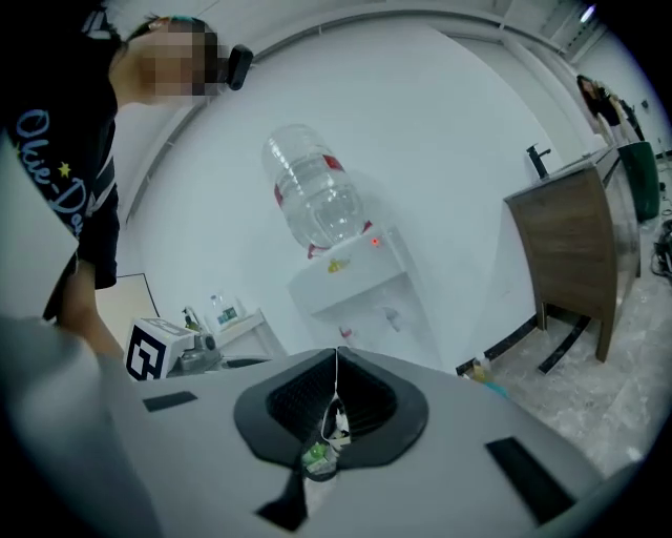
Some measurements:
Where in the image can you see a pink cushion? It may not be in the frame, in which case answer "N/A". N/A
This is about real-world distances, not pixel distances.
Measure the spot at (264, 249) to the spot at (250, 191), straight line. about 34.8 centimetres
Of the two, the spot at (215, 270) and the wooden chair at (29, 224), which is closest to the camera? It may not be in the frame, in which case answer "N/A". N/A
Locate any dispenser with one point. It may not be in the frame, in which case answer "N/A". (357, 290)
